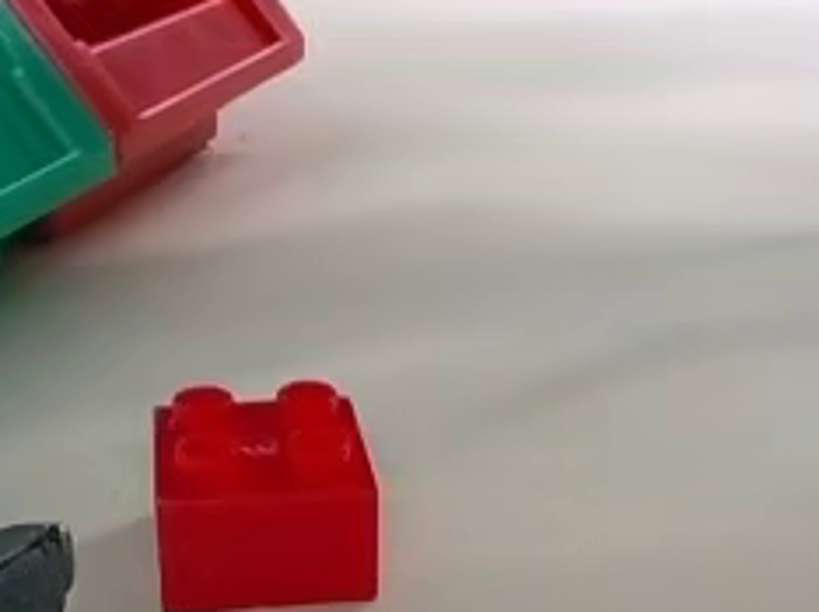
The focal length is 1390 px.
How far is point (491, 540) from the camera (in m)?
0.223
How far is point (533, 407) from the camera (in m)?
0.264
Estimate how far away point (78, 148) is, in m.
0.296
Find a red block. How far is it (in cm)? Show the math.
Pixel: (264, 494)
Endpoints: (157, 502), (380, 489)
Span in pixels = √((380 - 157)² + (502 - 489)²) = 223 px
Actual span ≈ 3.2 cm
Depth = focal length · actual span / span in pixels = 1390 · 3.2 / 223 = 19.9 cm
